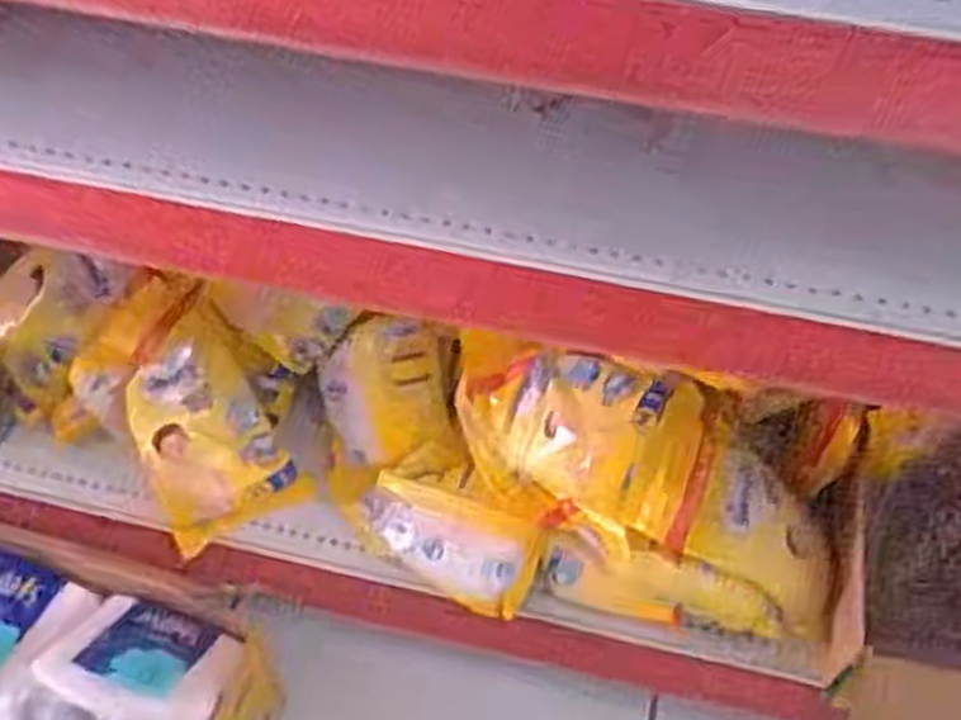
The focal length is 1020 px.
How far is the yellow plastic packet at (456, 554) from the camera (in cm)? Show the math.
Edge pixels: (347, 504), (530, 586)
True size: about 17.2 cm
Size in the image = sqrt((530 - 347)^2 + (586 - 504)^2) = 201 px
Distance = focal length * true size / size in the image = 1020 * 17.2 / 201 = 87.3 cm
